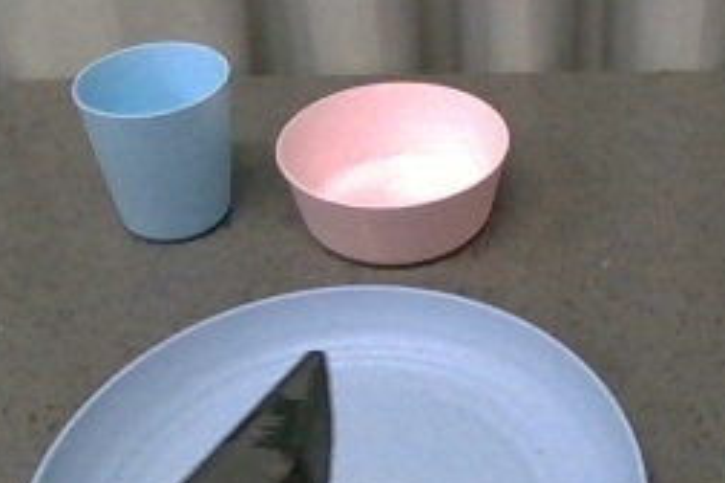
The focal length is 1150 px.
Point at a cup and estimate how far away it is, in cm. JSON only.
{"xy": [156, 165], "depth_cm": 56.0}
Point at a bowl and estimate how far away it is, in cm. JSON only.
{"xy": [392, 165], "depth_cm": 64.1}
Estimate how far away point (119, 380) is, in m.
0.456
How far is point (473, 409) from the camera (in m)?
0.468
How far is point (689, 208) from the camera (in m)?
0.611
